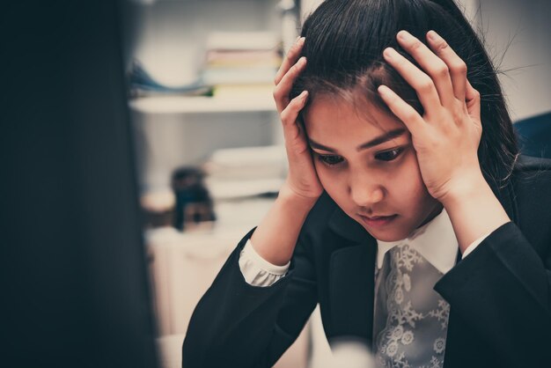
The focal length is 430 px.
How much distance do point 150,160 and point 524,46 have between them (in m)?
1.38

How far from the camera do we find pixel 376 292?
835 millimetres

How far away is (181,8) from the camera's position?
1.81m

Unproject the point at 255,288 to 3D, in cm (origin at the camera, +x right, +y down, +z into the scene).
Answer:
(-3, 17, 69)

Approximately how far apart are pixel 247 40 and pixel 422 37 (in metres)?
1.14

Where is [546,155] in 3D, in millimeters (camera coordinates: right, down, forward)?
(511, -54, 819)

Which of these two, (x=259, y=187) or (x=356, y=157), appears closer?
(x=356, y=157)

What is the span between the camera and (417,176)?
1.99 ft

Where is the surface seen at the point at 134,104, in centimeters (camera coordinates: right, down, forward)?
(-7, -4, 21)

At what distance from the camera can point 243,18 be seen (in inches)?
74.0

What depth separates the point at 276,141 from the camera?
190cm

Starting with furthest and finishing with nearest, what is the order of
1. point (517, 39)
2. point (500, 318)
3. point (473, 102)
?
point (517, 39)
point (473, 102)
point (500, 318)

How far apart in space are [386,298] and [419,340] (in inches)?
4.1

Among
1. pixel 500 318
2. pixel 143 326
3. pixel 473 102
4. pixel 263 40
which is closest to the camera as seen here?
pixel 143 326

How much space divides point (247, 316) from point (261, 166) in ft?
3.53

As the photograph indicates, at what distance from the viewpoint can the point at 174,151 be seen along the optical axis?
186 centimetres

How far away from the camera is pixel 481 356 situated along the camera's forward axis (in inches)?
24.7

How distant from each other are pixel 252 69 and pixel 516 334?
133cm

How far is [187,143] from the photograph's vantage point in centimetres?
187

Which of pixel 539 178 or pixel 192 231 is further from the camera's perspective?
pixel 192 231

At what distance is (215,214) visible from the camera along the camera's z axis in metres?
1.69

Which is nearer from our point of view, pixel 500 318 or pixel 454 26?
pixel 500 318

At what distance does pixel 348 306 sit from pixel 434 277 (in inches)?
6.4
